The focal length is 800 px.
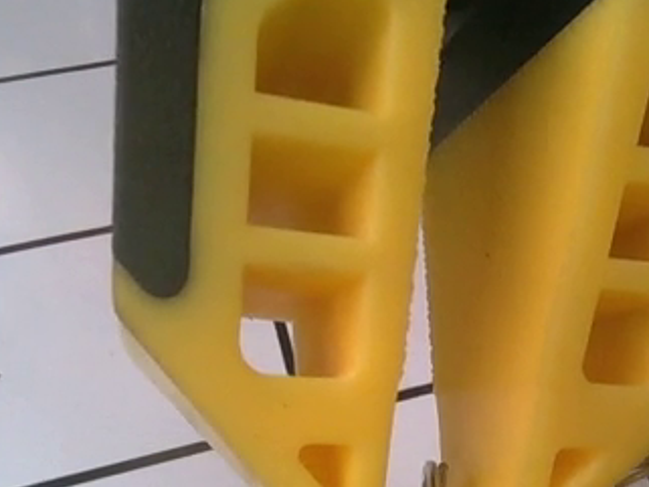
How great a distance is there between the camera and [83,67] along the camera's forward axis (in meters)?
0.376

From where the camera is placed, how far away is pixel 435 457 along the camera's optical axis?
0.804 ft

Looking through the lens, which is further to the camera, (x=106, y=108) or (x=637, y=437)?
(x=106, y=108)

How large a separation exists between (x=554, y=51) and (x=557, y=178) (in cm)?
1.5

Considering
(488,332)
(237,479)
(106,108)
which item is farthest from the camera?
(106,108)

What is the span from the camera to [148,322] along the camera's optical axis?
7.0cm

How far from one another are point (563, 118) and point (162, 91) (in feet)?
0.132

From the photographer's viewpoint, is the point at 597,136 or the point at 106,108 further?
the point at 106,108

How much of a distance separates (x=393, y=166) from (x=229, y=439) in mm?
29

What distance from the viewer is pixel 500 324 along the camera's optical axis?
0.089 meters

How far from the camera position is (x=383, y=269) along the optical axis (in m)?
0.073

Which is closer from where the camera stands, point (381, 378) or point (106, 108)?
point (381, 378)

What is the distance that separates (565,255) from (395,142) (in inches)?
0.82

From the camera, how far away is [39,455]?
0.254 metres

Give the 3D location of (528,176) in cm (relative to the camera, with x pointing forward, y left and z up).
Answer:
(8.8, -2.3, 0.7)

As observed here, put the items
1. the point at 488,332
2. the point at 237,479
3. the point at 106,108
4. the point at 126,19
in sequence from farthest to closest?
the point at 106,108
the point at 237,479
the point at 488,332
the point at 126,19

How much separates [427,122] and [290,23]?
0.57 inches

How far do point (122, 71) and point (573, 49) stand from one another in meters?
0.045

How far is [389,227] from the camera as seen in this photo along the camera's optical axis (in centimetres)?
7.2

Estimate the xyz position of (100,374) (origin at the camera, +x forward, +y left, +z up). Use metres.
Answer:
(0.272, 0.074, -0.044)

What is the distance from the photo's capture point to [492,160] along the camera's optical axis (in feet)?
0.322

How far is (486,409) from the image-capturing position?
0.089m

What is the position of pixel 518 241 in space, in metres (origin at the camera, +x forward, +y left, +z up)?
(0.087, -0.022, 0.000)
